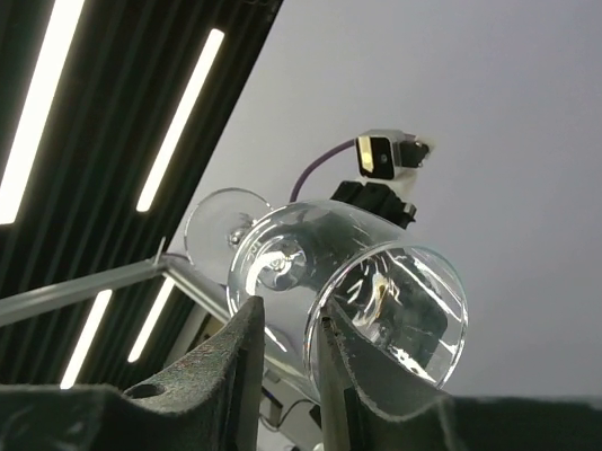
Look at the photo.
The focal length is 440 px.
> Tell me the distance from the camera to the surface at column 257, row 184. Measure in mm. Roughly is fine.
951 millimeters.
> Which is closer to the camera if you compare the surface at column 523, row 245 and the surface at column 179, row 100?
The surface at column 523, row 245.
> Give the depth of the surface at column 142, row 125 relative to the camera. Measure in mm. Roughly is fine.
2372 millimeters.
